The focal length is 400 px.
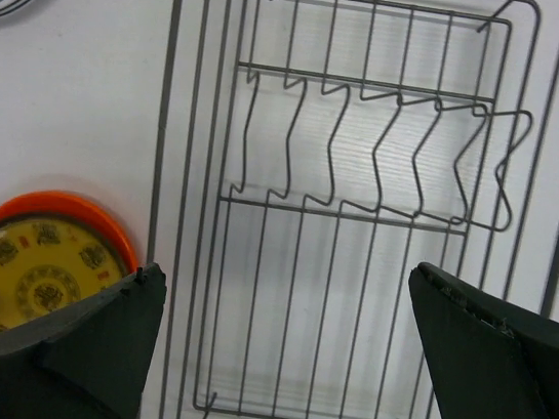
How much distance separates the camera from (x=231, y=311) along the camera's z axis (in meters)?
0.37

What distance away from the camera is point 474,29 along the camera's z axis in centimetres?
32.3

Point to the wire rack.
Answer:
(368,217)

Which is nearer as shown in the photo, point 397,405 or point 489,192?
point 489,192

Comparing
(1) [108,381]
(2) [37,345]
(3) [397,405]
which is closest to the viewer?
(2) [37,345]

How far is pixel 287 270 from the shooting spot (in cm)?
35.8

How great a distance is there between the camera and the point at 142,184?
1.166ft

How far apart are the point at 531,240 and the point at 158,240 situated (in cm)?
32.7

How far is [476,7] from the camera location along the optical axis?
12.63 inches

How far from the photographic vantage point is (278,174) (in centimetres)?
34.7

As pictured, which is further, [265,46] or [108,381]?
[265,46]

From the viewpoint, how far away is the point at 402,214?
345 millimetres

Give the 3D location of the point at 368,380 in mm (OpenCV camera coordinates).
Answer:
(82, 157, 367)

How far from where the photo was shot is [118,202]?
35.8 centimetres

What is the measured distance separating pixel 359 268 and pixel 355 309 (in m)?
0.04

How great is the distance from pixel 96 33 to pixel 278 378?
1.121 feet

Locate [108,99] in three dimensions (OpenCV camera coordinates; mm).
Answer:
(-147, -94, 348)

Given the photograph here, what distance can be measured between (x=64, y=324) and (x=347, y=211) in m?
0.28
